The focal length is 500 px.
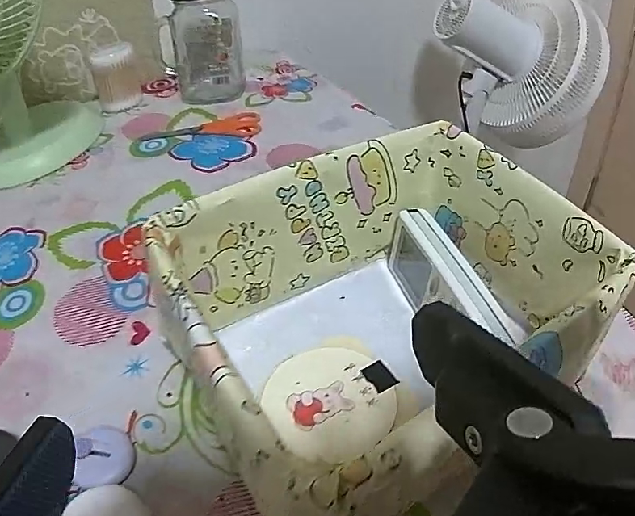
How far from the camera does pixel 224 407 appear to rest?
15.7cm

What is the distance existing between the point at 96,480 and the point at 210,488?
5.9cm

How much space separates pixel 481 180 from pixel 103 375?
25.2cm

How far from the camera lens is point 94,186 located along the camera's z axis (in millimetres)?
427

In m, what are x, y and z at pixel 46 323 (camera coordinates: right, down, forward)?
(-0.185, 0.044, 0.303)

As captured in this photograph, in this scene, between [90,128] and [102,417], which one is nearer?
[102,417]

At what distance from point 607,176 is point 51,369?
1.313 meters

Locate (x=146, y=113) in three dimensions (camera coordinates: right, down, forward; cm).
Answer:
(-19.6, -17.0, 53.7)

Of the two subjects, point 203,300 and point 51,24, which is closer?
point 203,300

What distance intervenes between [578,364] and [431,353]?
14.8 centimetres

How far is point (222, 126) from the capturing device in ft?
1.644

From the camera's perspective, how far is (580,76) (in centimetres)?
61.1

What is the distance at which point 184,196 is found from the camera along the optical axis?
0.407m

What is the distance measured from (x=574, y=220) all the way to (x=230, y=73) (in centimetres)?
41.8

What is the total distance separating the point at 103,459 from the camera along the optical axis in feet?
0.730

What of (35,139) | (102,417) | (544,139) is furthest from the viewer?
(544,139)

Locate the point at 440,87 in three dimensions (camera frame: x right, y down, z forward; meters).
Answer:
(0.240, -0.327, 0.898)

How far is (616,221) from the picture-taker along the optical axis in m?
1.166

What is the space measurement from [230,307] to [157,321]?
6.3 cm

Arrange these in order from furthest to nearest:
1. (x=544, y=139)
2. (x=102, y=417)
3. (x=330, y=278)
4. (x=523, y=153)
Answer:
1. (x=523, y=153)
2. (x=544, y=139)
3. (x=330, y=278)
4. (x=102, y=417)

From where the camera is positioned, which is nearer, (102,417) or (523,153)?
(102,417)

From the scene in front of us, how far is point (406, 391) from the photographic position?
245mm

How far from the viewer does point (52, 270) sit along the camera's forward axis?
34.2 centimetres
